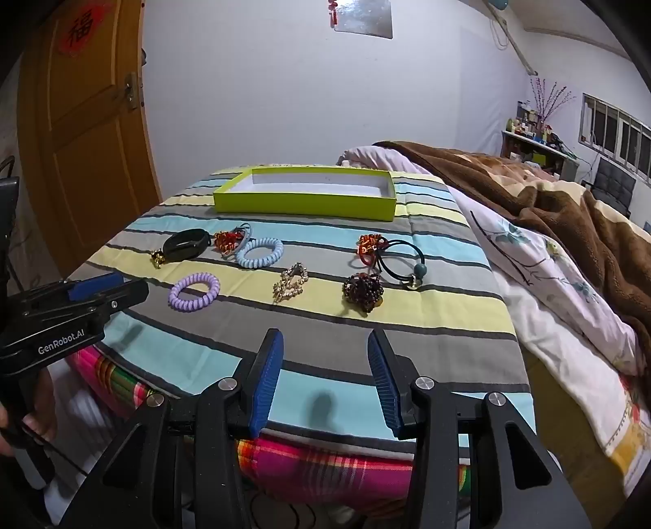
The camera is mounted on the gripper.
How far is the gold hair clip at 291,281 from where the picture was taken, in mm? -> About 238 mm.
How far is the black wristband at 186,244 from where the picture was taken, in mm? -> About 269 mm.
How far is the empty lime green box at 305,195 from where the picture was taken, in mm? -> About 331 mm.
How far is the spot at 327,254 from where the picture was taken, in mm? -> About 273 mm.
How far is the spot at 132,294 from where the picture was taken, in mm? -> About 146 mm.
